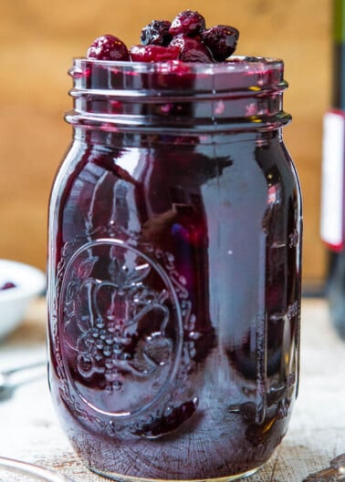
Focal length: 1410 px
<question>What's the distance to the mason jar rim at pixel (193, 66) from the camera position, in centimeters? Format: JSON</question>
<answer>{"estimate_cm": 45.1}</answer>
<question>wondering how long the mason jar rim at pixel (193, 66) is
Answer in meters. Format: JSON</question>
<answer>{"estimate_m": 0.068}</answer>
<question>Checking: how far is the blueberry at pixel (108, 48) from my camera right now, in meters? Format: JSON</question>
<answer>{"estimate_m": 0.470}</answer>
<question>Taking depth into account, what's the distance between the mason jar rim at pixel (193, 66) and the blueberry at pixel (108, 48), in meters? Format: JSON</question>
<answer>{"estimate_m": 0.035}</answer>
